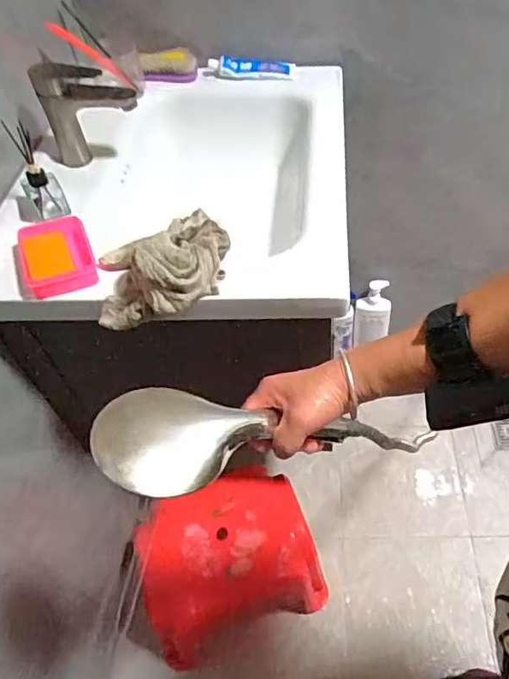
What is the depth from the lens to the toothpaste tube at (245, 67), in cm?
102.4
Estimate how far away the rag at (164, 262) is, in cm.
62.9
